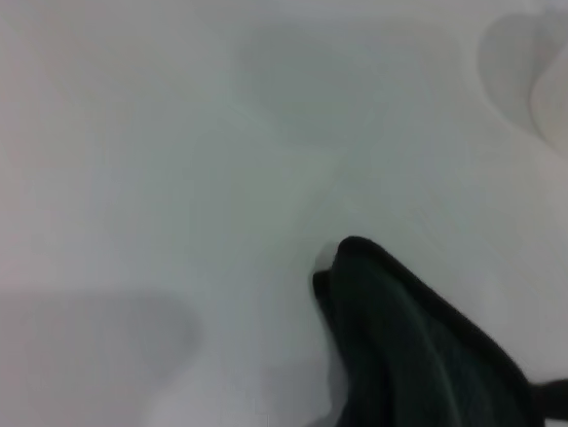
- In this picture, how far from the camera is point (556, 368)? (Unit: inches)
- 9.6 in
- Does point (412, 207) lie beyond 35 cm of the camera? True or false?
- false
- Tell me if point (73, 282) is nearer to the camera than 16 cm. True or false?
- false
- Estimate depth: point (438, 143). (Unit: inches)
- 10.7 in
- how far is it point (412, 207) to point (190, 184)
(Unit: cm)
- 9.0 cm
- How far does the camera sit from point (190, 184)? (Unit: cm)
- 23.3 cm
